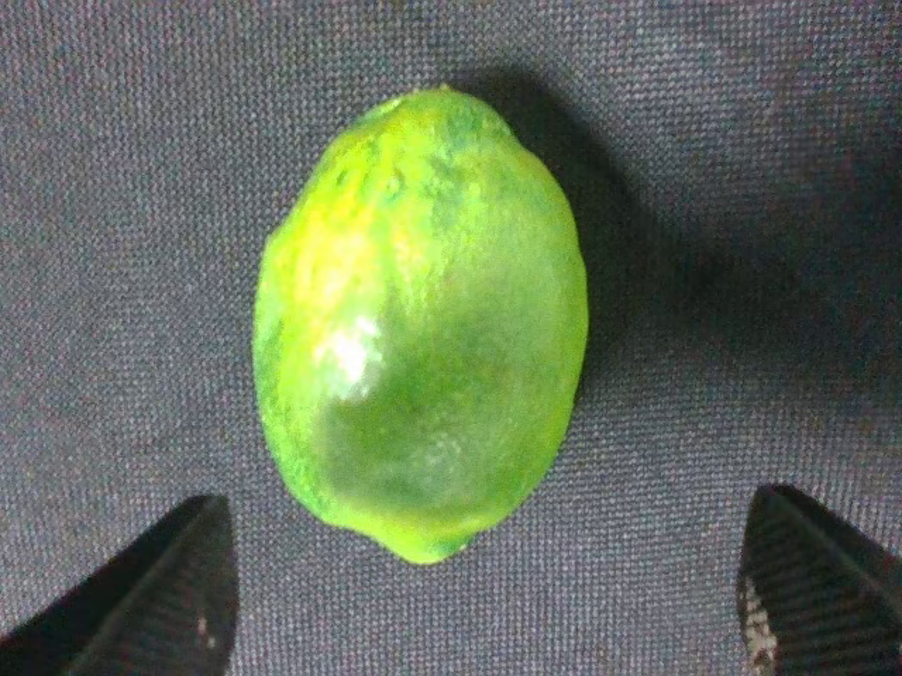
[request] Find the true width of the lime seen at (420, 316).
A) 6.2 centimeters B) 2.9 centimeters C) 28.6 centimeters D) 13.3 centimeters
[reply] A)
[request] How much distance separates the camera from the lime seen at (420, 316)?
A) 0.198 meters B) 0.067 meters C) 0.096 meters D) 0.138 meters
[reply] D)
